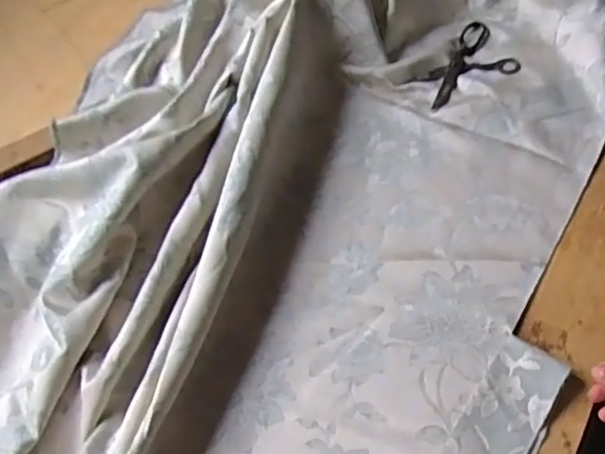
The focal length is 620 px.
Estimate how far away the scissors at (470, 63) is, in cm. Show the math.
Edges: (412, 81), (478, 21)
True size across the line of sight: about 13.5 cm
Size in the image = sqrt((478 - 412)^2 + (81 - 21)^2) = 89 px
Depth = focal length * true size / size in the image = 620 * 13.5 / 89 = 94.0 cm
